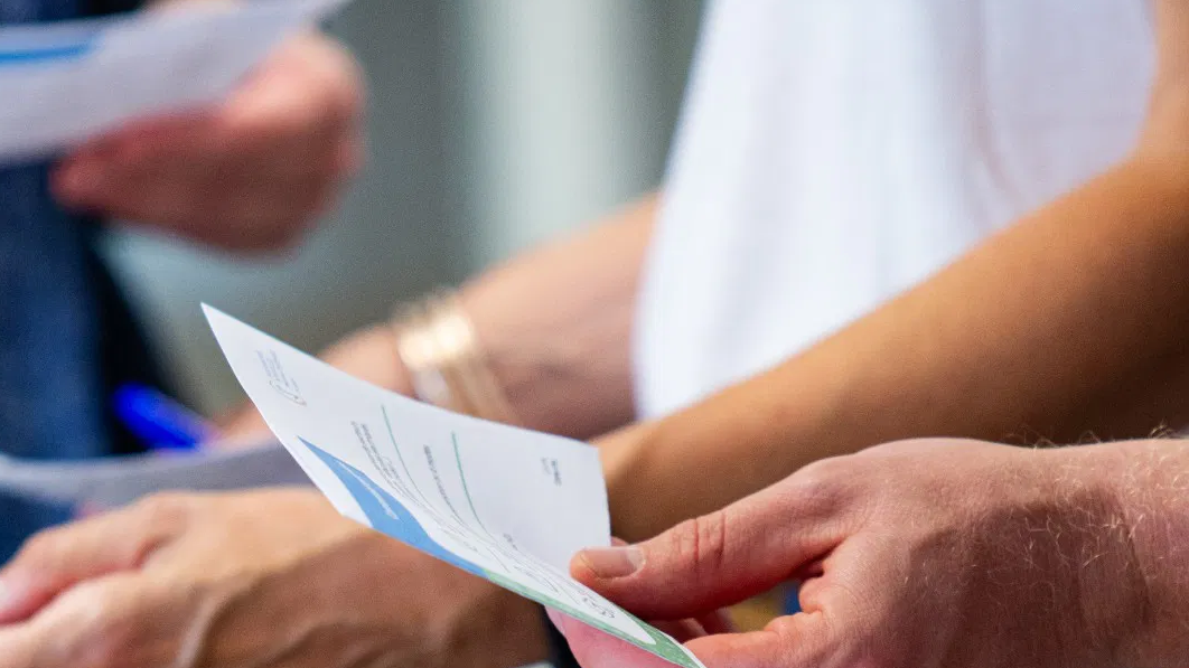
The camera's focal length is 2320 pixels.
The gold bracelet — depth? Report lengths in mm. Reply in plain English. The distance between the lens and the gold bracelet is 735 millimeters.
